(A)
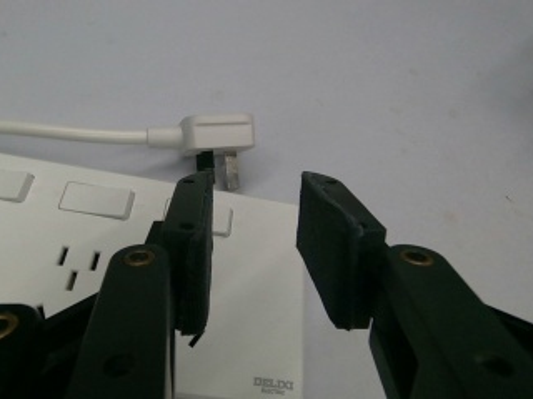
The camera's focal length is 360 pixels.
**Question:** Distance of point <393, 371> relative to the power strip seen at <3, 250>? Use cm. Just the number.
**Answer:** 14.0

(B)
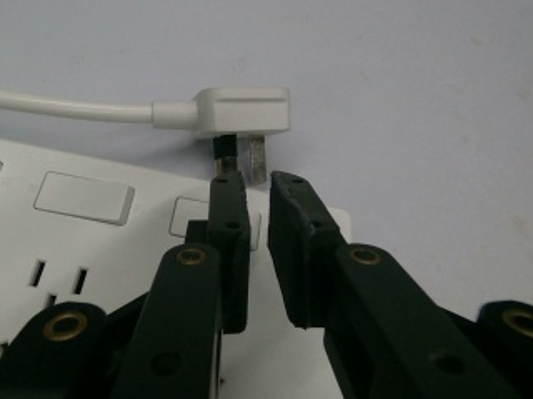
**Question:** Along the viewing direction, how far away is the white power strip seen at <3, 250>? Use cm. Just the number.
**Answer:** 10.1

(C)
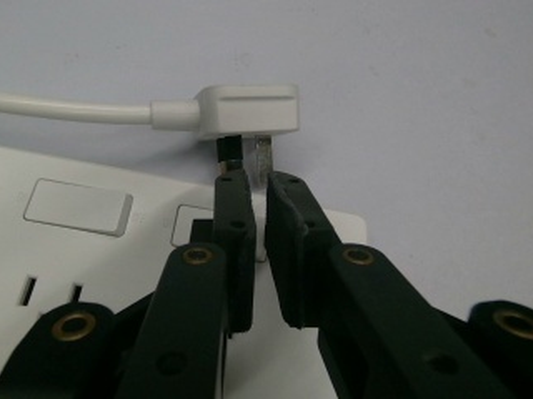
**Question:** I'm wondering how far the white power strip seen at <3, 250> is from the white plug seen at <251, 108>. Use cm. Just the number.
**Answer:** 8.6

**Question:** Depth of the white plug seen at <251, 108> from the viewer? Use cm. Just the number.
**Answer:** 12.1

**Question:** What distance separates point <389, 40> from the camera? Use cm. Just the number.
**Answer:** 20.0

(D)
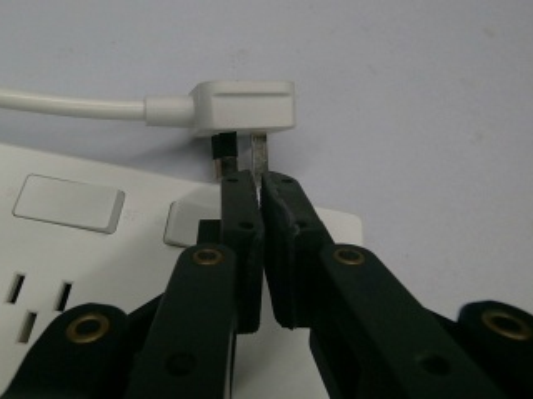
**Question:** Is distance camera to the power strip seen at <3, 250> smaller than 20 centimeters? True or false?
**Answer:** True.

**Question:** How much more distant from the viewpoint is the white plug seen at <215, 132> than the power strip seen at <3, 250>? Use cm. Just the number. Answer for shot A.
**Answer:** 3.9

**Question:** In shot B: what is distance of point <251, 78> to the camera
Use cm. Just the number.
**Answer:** 17.9

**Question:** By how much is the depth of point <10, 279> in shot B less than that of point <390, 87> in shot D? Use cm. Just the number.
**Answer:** 8.7

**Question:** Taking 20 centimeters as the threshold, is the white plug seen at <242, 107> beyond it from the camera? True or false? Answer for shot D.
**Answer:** False.

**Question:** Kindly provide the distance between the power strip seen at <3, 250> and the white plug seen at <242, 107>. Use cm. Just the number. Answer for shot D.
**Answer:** 8.3

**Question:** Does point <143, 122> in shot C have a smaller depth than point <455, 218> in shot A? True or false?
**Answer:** True.

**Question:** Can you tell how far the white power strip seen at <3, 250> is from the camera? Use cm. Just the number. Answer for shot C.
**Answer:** 9.4

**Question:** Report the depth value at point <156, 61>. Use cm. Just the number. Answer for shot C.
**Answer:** 16.0

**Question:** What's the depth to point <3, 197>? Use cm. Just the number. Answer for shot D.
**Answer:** 9.7

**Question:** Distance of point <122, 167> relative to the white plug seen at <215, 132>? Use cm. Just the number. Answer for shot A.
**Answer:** 5.7

